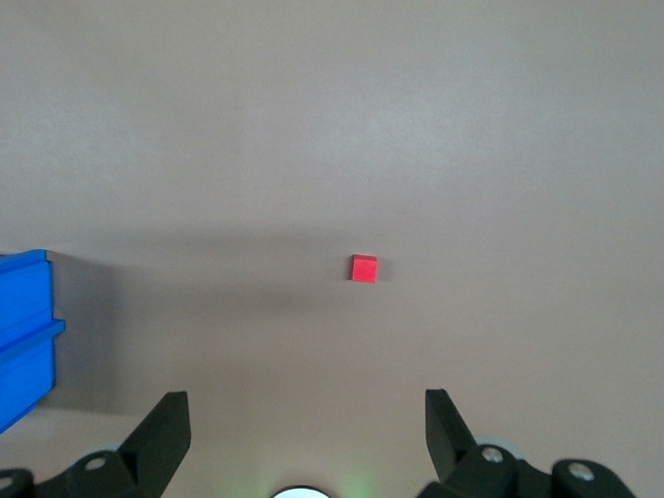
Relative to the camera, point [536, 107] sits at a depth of 587 millimetres.
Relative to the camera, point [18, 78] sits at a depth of 585 millimetres.
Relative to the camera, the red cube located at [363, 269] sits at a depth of 602 millimetres.
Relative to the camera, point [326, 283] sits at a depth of 641 millimetres.
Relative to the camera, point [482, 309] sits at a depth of 646 millimetres.
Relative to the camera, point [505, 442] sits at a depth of 690 millimetres.
